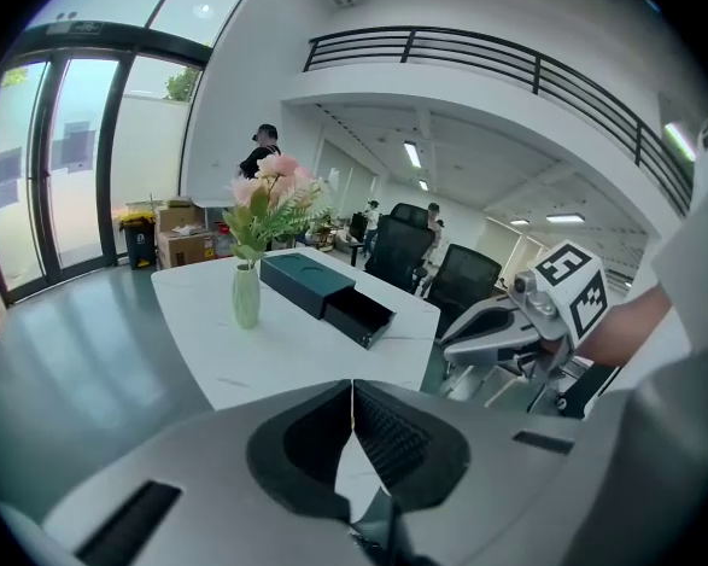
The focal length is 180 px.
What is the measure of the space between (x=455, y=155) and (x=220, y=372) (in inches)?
174.17

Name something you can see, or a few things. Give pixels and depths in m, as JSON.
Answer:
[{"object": "dark green rectangular box", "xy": [306, 280], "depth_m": 0.444}, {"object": "white veined tabletop", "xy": [294, 342], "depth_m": 0.342}]

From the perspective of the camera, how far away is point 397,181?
5094 mm

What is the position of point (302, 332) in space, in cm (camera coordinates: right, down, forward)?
(-11.1, 10.6, 37.4)

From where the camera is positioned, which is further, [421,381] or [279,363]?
[421,381]

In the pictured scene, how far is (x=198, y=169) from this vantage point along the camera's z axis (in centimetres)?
164.1

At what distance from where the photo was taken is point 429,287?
1582 mm

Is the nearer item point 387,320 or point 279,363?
point 279,363

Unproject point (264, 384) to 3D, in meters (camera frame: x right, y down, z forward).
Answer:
(-0.138, 0.156, 0.241)

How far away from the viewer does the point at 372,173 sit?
5.335m

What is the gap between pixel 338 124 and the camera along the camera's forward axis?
10.602ft

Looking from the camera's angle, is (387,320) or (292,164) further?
(387,320)

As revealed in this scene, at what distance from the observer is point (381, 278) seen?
1.684m

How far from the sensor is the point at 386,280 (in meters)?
1.661

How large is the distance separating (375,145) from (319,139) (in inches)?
62.12

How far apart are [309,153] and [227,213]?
3852 mm

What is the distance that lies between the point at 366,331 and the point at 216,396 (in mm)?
289

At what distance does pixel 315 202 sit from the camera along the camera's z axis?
258 millimetres
